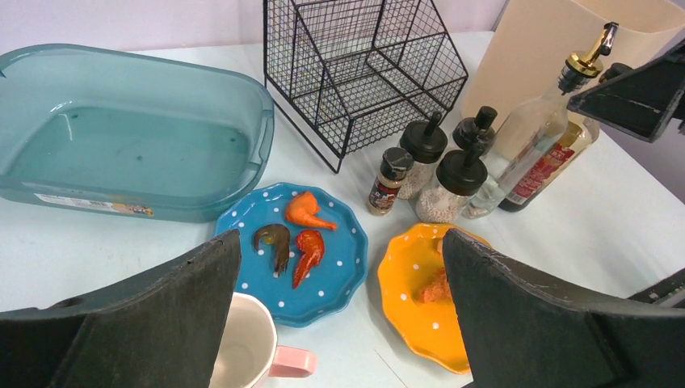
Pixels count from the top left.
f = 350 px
- Sideways adjustment for the pink handle?
- 4.1 cm to the left
- How far is the fingertip position from the bottle at column 535, row 123?
- 38.0 cm
- Would moving the gripper 19 cm in its pointing direction leave it still before the blue plate at column 321, row 295?
- nope
- how much further does the gripper need to advance to be level with the orange plate at column 424, row 322
- 7.1 cm
